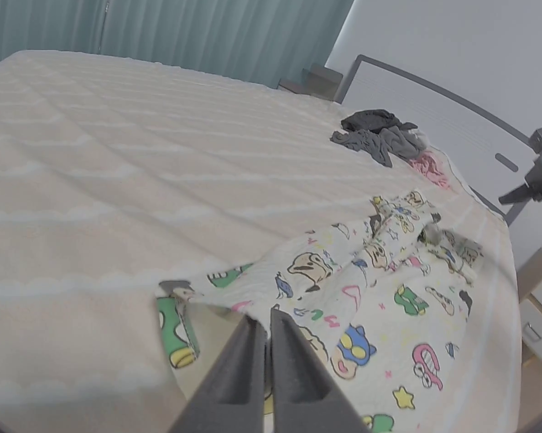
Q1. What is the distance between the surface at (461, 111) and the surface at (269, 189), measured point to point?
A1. About 57.5 inches.

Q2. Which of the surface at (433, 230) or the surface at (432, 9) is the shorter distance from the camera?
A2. The surface at (433, 230) is nearer the lens.

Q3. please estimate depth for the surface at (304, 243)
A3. The camera is 8.6 inches from the surface at (304, 243).

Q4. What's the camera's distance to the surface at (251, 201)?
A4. It's about 12.3 inches away.

